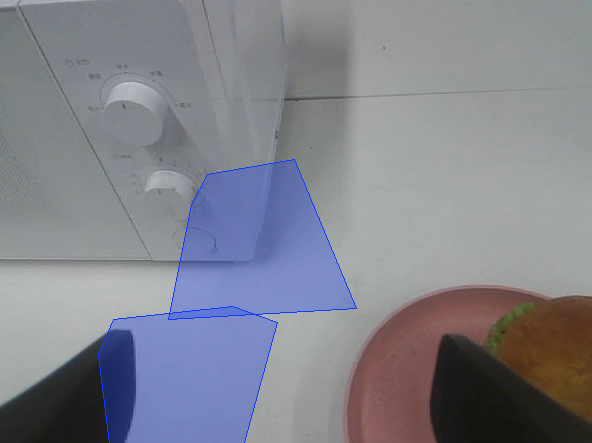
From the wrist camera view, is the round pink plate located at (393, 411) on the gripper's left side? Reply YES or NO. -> NO
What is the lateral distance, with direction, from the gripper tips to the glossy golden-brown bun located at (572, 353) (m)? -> 0.153 meters to the right
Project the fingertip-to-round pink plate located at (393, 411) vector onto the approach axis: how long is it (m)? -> 0.199 meters
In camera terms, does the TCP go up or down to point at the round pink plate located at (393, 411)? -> Down
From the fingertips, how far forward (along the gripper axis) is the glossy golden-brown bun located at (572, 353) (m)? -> 0.135 meters
